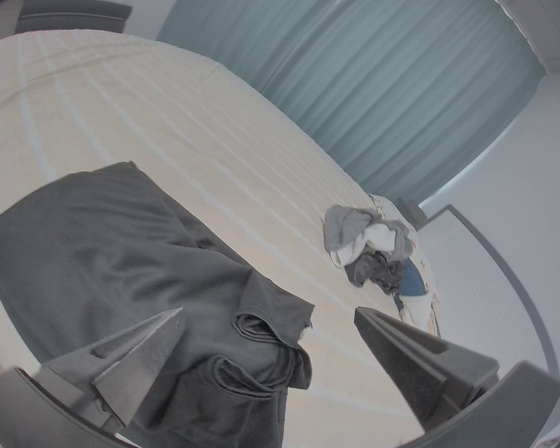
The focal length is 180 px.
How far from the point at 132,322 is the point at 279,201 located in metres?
0.314

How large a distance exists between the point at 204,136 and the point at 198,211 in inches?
8.03

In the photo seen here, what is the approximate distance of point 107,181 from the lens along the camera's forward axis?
146 mm

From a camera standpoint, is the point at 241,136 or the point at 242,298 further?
the point at 241,136

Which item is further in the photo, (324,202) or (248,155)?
(324,202)

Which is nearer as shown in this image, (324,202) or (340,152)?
(324,202)

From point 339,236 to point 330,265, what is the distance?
0.071 metres

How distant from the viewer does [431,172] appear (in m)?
1.317

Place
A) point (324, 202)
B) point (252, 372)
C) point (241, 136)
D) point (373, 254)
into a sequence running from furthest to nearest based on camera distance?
1. point (324, 202)
2. point (241, 136)
3. point (373, 254)
4. point (252, 372)

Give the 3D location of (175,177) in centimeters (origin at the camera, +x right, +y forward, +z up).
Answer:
(-14.4, 22.8, 6.5)

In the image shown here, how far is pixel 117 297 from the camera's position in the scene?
10.5 centimetres

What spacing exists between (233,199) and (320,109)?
4.815 feet

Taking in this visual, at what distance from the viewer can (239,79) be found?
1.056 meters

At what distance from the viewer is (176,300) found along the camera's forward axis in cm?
13.8

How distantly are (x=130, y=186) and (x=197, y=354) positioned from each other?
18.3 cm

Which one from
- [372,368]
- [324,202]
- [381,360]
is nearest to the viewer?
[381,360]

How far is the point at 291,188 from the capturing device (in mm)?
447

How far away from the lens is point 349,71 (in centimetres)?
114.6

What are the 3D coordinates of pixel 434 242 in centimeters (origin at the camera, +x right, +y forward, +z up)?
(102.5, 101.4, -12.0)

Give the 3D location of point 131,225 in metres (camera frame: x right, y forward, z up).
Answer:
(-0.142, 0.145, -0.002)

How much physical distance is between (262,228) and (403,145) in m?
1.603

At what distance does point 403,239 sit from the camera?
0.406 meters

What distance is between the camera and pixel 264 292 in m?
0.189
